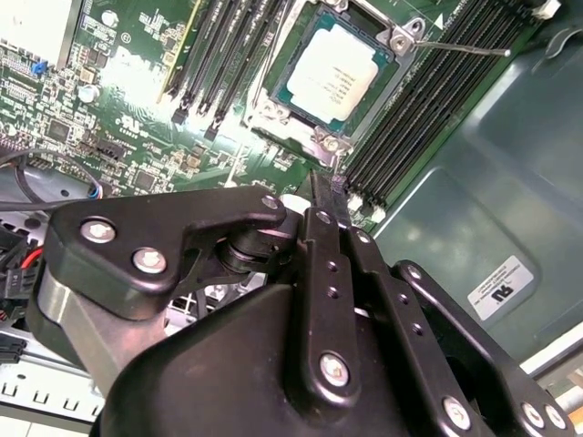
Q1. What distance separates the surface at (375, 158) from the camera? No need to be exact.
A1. around 0.24 m

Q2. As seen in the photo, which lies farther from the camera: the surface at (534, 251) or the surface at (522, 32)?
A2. the surface at (522, 32)

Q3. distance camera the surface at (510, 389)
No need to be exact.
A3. around 0.08 m

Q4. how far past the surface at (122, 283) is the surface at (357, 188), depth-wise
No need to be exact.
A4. around 0.18 m

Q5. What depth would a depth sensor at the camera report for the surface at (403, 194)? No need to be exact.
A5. around 0.26 m

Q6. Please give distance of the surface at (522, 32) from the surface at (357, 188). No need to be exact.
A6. around 0.13 m

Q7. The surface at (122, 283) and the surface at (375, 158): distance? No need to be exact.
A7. around 0.20 m

